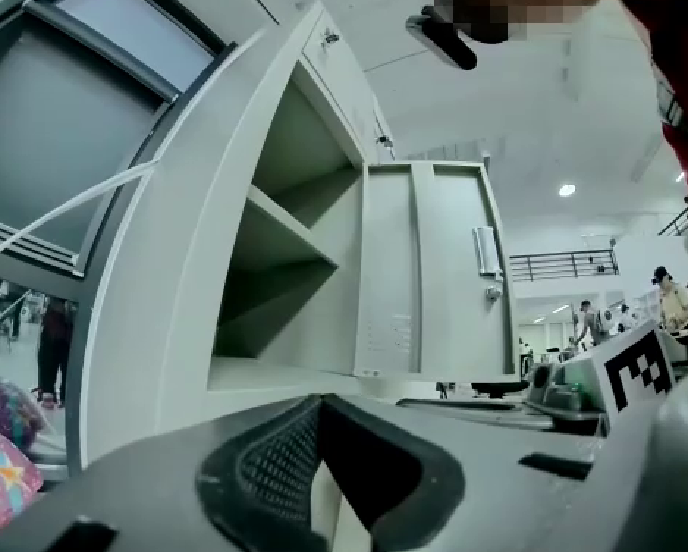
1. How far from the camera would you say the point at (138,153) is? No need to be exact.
54 cm
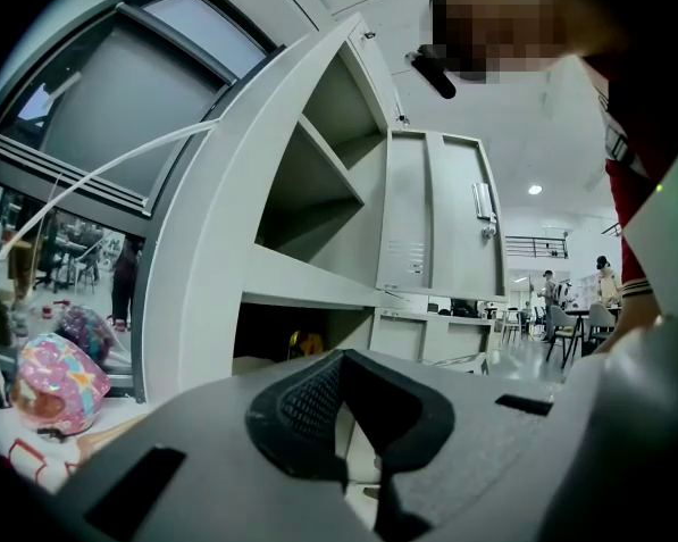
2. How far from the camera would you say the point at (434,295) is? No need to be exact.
29 cm
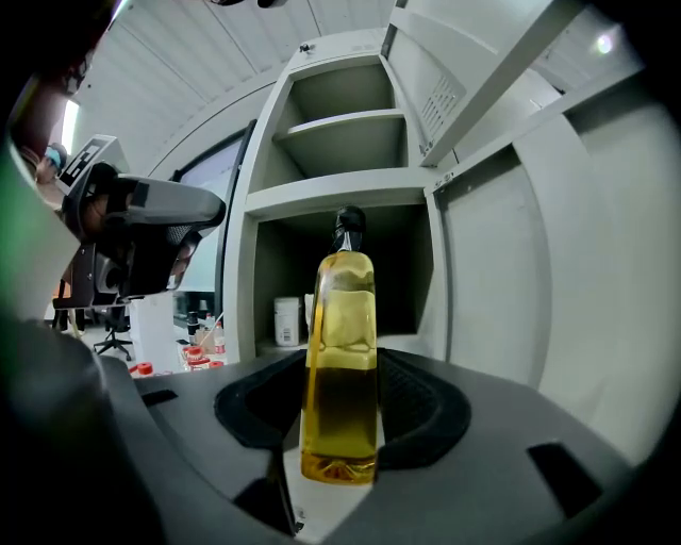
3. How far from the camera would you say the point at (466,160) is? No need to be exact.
10 cm
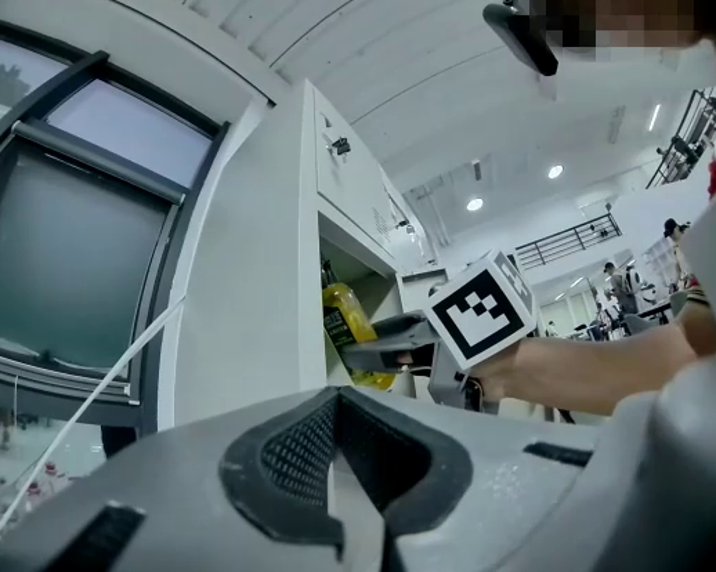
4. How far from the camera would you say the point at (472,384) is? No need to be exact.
18 cm
